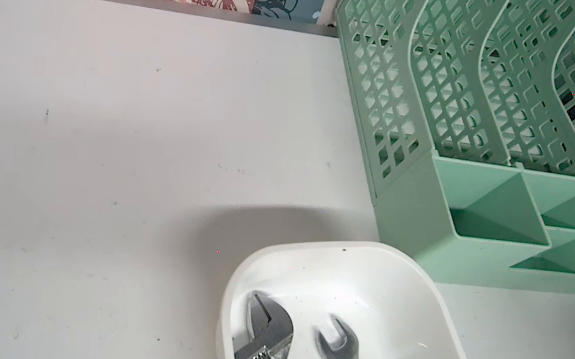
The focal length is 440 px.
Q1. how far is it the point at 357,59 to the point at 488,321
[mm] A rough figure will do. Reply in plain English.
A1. The point at 357,59 and the point at 488,321 sit about 270 mm from each other.

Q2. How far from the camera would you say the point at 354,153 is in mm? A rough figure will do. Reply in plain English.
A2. The scene depth at the point at 354,153 is 472 mm.

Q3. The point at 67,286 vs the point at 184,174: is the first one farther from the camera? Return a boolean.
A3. false

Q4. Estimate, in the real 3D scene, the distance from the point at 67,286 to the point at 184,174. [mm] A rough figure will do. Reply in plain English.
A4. The direct distance between the point at 67,286 and the point at 184,174 works out to 130 mm.

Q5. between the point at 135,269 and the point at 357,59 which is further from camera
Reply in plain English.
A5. Looking at the point at 135,269 and the point at 357,59, the one further back is the point at 357,59.

